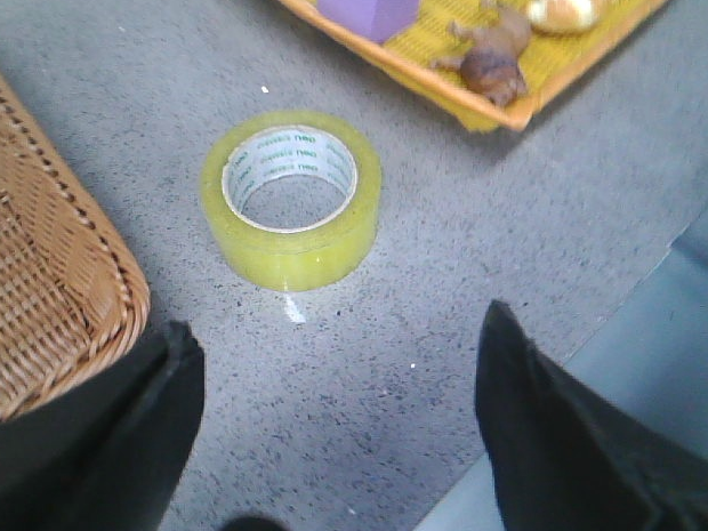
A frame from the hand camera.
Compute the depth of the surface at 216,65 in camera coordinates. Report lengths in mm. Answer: 450mm
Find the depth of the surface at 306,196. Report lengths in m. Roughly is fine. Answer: 0.39m
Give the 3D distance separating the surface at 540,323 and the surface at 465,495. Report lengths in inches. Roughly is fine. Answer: 4in
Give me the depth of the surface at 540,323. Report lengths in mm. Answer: 341mm
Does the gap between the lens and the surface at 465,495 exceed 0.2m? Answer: yes
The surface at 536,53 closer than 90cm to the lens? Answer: yes
